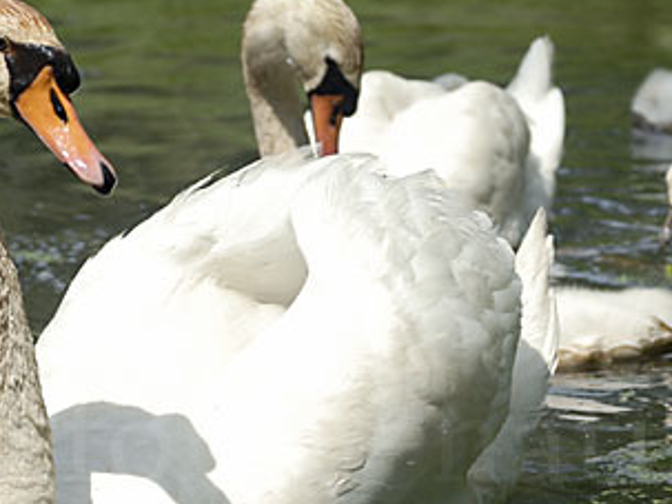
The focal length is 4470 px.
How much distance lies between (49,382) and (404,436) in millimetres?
1344

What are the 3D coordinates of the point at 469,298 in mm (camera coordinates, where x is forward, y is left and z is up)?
(10767, -320, -112)

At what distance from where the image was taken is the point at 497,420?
11.1m

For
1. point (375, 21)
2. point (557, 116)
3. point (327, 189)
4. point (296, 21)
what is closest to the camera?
point (327, 189)

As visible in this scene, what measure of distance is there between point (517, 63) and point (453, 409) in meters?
14.8

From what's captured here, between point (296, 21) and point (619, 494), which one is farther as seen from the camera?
point (296, 21)

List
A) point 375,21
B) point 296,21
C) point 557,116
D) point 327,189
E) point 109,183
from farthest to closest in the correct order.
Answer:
point 375,21
point 557,116
point 296,21
point 327,189
point 109,183

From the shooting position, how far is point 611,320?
15.2 metres

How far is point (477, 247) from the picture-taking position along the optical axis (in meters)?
11.0

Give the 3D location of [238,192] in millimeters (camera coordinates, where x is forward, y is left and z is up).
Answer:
(11632, 254, 156)

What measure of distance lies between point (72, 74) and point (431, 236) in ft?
5.56

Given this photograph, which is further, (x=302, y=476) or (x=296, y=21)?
(x=296, y=21)

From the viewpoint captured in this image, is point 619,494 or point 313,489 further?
point 619,494

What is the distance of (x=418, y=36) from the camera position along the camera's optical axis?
27248mm

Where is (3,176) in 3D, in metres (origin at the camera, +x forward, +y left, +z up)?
(20.28, 1.51, 0.34)

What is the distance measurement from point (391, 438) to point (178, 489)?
1.71 feet

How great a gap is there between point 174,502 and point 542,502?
2.44 metres

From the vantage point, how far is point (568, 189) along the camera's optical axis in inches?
786

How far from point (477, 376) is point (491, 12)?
61.0ft

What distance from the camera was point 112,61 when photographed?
26.1m

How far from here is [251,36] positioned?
1574 centimetres

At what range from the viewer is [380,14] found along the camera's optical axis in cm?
2923

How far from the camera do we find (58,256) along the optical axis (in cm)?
1762
